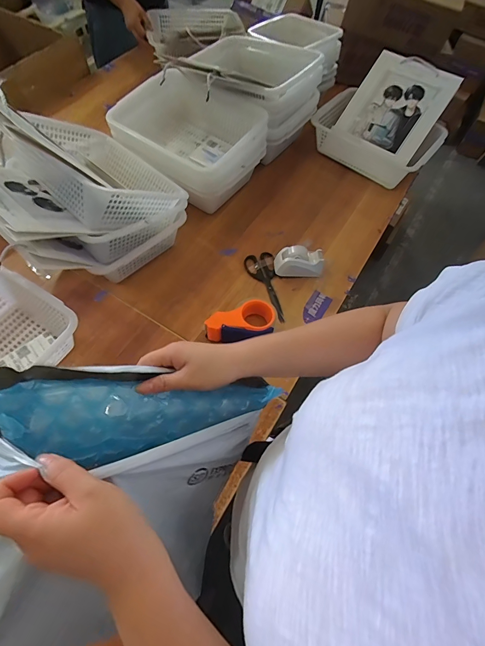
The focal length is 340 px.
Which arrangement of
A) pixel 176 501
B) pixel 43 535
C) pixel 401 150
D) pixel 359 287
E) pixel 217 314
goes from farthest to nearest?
1. pixel 359 287
2. pixel 401 150
3. pixel 217 314
4. pixel 176 501
5. pixel 43 535

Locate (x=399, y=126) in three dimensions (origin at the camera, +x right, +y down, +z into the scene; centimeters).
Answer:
(47.1, -59.1, 101.2)

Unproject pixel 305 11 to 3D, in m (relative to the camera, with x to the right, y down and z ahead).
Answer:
(0.198, -0.986, 1.063)

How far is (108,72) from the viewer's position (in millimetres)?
1239

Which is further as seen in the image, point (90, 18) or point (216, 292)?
point (90, 18)

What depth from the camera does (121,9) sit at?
1149mm

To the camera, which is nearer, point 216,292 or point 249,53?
point 216,292

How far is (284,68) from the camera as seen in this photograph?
975mm

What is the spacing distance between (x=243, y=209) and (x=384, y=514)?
85.6 cm

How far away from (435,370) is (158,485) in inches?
12.14

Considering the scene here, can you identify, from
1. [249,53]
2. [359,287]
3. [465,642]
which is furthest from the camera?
[359,287]

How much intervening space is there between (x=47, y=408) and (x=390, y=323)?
391 millimetres

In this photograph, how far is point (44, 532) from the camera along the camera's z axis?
22.5cm

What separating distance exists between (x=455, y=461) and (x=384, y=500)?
4.6cm

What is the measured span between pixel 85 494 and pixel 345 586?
18.0cm

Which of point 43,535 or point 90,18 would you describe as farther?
point 90,18

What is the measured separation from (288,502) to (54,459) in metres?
0.183

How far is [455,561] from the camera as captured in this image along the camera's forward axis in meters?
0.161

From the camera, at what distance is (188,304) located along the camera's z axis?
0.826m

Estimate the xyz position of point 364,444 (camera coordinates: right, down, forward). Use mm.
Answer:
(82, 82, 227)

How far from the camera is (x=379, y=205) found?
0.996 metres

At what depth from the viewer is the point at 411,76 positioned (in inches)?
37.31

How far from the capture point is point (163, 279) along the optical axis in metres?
0.846
